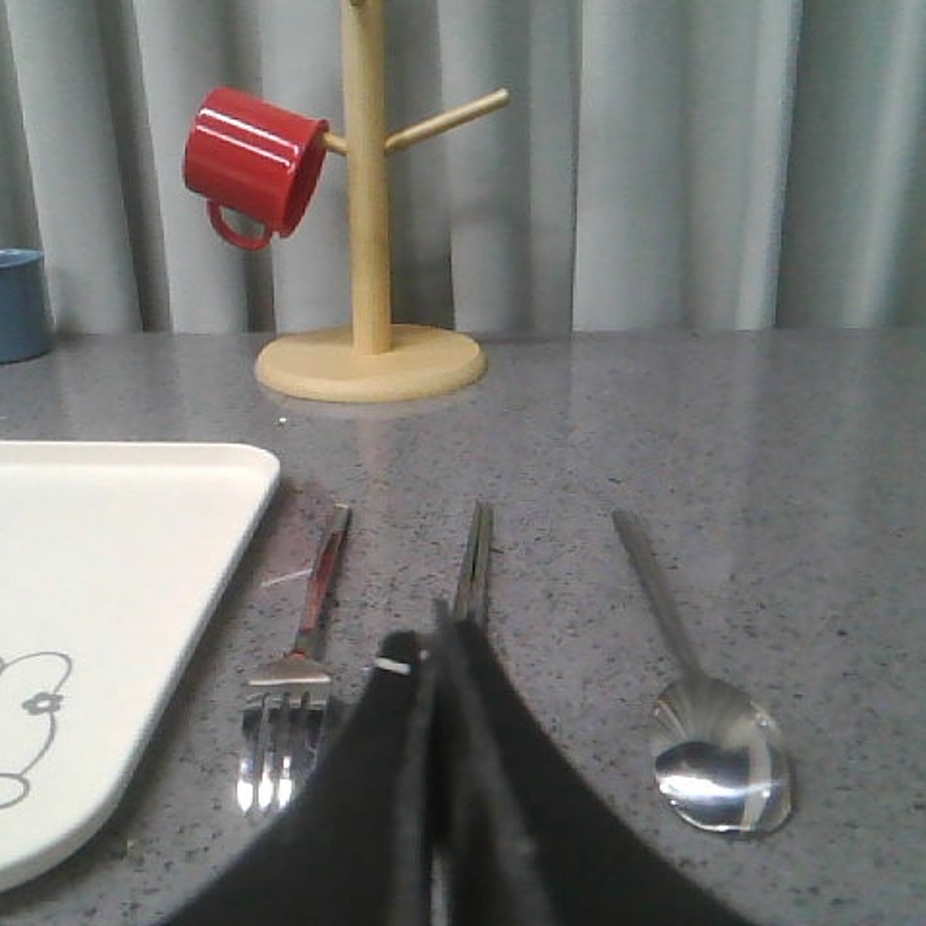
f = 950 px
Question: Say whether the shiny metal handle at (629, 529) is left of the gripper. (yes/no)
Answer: no

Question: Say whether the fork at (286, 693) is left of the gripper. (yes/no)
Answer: yes

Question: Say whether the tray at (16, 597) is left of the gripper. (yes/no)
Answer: yes

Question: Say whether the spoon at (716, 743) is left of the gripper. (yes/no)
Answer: no

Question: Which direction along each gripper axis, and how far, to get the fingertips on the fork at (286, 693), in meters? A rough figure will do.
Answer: 0.04 meters left; 0.10 meters down; 0.14 meters forward

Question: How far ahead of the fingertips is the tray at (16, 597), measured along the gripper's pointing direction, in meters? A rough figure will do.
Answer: 0.20 meters

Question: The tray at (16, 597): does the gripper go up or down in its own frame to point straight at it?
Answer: down

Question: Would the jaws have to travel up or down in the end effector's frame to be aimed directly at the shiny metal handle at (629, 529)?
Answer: down

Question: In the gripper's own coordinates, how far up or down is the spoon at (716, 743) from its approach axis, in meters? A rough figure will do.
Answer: 0.10 meters down

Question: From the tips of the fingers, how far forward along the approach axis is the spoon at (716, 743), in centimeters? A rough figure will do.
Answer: 12 centimeters

